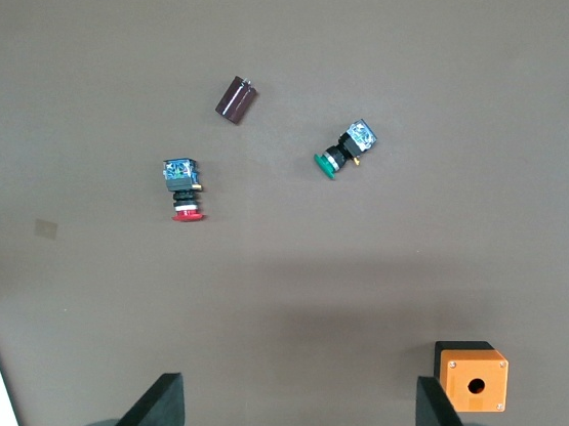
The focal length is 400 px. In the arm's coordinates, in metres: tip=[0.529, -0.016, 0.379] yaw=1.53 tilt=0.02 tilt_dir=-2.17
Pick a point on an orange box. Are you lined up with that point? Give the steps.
Orange box: at (472, 371)
Where the gripper would land: (322, 253)
Gap right in the picture ≈ 0.189 m
Gap up in the picture ≈ -0.144 m
Picture right, in the arm's axes = (cos(yaw), sin(yaw)) = (cos(1.53), sin(1.53)) = (0.041, 0.999)
Picture up, in the arm's axes = (-sin(yaw), cos(yaw)) = (-0.999, 0.041)
Move = gap right × picture right + gap up × picture up = 0.189 × (0.041, 0.999) + (-0.144) × (-0.999, 0.041) = (0.152, 0.183) m
New position = tip + move = (0.529, -0.016) + (0.152, 0.183) = (0.681, 0.167) m
Length of the move = √(0.152² + 0.183²) = 0.238 m
Lined up (within 0.02 m)? 0.238 ≥ 0.02, so no
